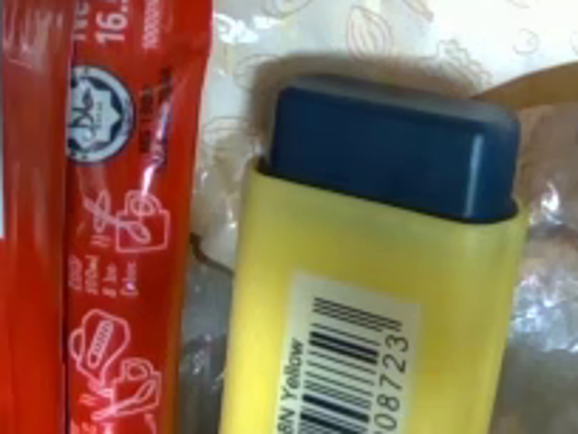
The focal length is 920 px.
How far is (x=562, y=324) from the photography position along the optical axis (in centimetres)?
9.5

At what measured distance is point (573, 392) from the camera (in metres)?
0.10

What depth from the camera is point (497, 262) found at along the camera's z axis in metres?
0.08

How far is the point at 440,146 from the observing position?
7.6cm
